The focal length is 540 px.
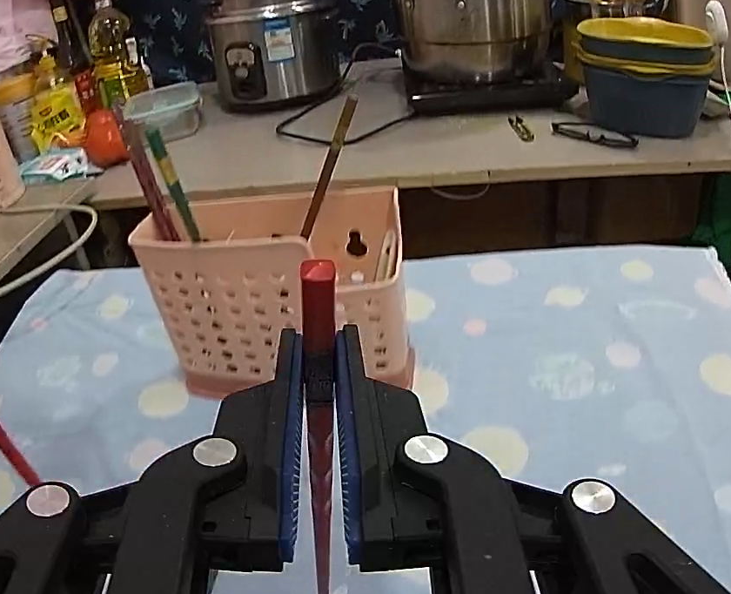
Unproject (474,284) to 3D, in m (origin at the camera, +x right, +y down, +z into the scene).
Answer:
(0.103, -0.010, 0.502)

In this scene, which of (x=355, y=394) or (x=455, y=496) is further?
(x=355, y=394)

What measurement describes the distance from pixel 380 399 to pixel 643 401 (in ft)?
1.088

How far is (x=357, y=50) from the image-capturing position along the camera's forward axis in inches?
44.51

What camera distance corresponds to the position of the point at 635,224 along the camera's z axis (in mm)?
791

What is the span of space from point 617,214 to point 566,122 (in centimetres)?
18.1

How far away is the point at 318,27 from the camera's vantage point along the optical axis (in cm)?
87.7

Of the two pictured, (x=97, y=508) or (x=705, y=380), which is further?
(x=705, y=380)

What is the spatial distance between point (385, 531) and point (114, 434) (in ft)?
1.276

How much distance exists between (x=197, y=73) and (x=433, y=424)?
3.805 feet

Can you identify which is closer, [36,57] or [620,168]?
[620,168]

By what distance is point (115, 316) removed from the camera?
522mm

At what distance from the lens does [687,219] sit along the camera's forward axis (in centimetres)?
78.1

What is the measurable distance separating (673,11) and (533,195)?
560 millimetres

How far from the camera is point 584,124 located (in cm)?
73.1

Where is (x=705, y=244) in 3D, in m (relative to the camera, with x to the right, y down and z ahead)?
(0.586, -0.067, 0.793)

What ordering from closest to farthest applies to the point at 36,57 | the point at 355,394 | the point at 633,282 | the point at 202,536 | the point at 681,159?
1. the point at 202,536
2. the point at 355,394
3. the point at 633,282
4. the point at 681,159
5. the point at 36,57

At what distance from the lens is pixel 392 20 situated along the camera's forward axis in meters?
1.095

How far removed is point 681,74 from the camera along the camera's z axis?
1.910ft

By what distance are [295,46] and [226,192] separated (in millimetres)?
353

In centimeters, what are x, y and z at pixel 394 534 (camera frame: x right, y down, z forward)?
(0.4, 3.3, 7.0)

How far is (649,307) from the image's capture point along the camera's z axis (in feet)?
1.431

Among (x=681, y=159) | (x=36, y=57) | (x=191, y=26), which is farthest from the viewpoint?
(x=191, y=26)
